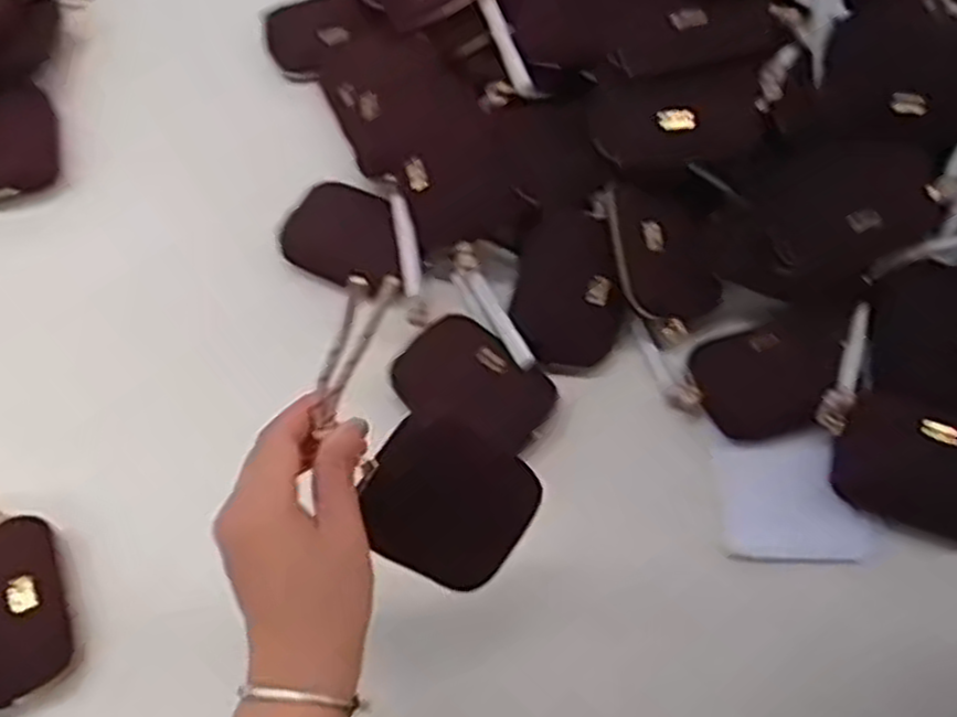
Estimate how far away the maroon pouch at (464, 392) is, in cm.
61.6
